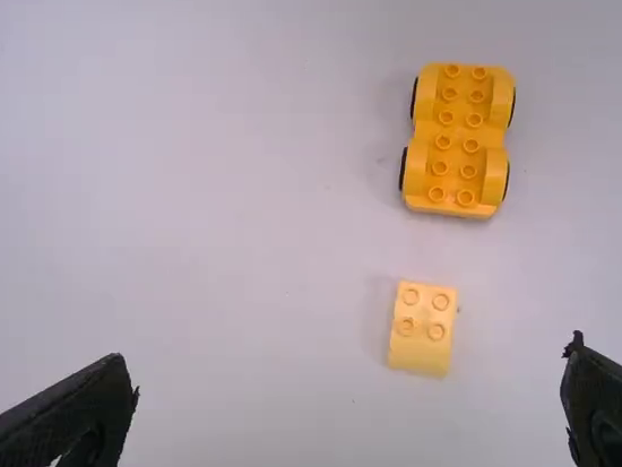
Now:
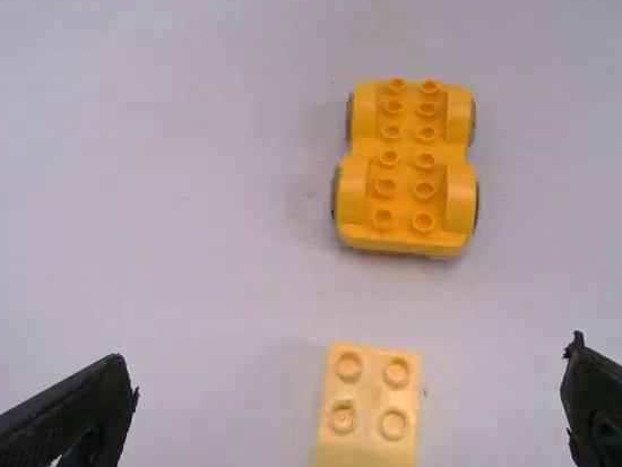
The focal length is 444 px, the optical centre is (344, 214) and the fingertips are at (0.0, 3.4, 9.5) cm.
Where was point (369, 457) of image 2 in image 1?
[421, 350]
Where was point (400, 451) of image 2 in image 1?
[441, 348]
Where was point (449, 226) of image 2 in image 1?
[484, 201]
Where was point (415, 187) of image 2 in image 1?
[462, 168]
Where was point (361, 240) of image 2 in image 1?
[419, 207]
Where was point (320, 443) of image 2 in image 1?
[392, 341]
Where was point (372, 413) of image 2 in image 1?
[424, 324]
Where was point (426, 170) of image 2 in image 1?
[471, 154]
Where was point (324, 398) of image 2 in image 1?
[394, 314]
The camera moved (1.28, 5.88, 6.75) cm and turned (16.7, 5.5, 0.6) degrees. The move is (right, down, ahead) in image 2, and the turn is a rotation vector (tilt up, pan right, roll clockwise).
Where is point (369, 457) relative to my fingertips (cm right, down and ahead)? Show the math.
In image 1: (421, 350)
Lens distortion: small
Without the rotation = (421, 350) rotated by (-16.7, -5.5, -0.6) degrees = (388, 507)
Shift in y = 507 - 457 = 50 px
Pixels from centre = 507 - 214 = 293 px
Depth = (focal length * move down - pixels from centre * move ahead) / shift = (444 * 5.88 - 293 * 6.75) / 50 = (2610.72 - 1977.75) / 50 = 632.97 / 50 = 12.7 cm
Right of the camera = (x - centre x) * depth / focal length = (369 - 344) * 12.7 / 444 = 0.7 cm
Down from the camera = (y - centre y) * depth / focal length = (457 - 214) * 12.7 / 444 = 7.0 cm
Offset = (right, down, depth) - fingertips = (0.7, 7.0, 12.7) - (0.0, 3.4, 9.5) = (0.7, 3.6, 3.2) cm
Between the fingers? no
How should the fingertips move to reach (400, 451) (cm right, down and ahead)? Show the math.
In image 1: (441, 348)
Lens distortion: small
Without the rotation = (441, 348) rotated by (-16.7, -5.5, -0.6) degrees = (410, 503)
Shift in y = 503 - 451 = 52 px
Pixels from centre = 503 - 214 = 289 px
Depth = (focal length * move down - pixels from centre * move ahead) / shift = (444 * 5.88 - 289 * 6.75) / 52 = (2610.72 - 1950.75) / 52 = 659.97 / 52 = 12.7 cm
Right of the camera = (x - centre x) * depth / focal length = (400 - 344) * 12.7 / 444 = 1.6 cm
Down from the camera = (y - centre y) * depth / focal length = (451 - 214) * 12.7 / 444 = 6.8 cm
Offset = (right, down, depth) - fingertips = (1.6, 6.8, 12.7) - (0.0, 3.4, 9.5) = (1.6, 3.4, 3.2) cm
Between the fingers? no
